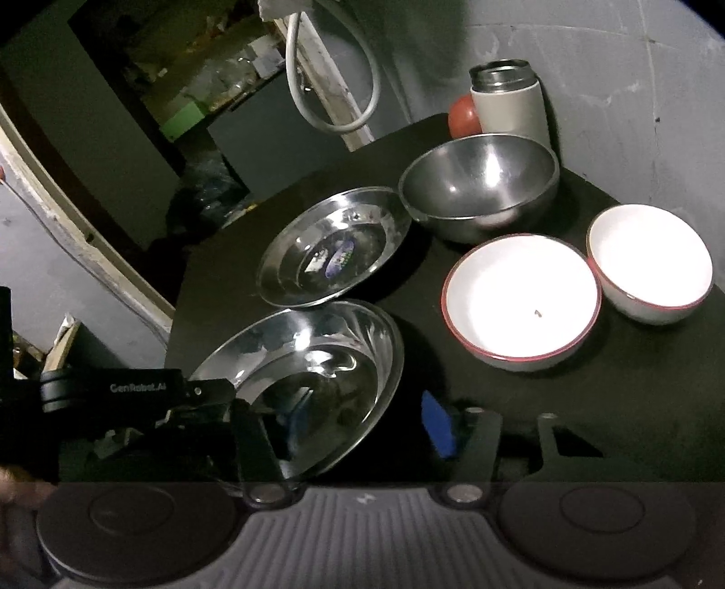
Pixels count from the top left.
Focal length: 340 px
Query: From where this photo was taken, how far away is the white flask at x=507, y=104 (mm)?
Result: Estimated at 234 mm.
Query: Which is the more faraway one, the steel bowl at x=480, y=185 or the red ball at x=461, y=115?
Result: The red ball.
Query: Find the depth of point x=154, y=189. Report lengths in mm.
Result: Approximately 1560 mm.
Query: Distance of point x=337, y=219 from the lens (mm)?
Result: I'd say 344 mm.
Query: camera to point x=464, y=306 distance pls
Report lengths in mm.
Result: Depth: 187 mm.
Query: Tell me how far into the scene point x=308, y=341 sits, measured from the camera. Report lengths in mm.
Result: Approximately 227 mm.
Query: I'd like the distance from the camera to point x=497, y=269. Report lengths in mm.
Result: Close to 196 mm.
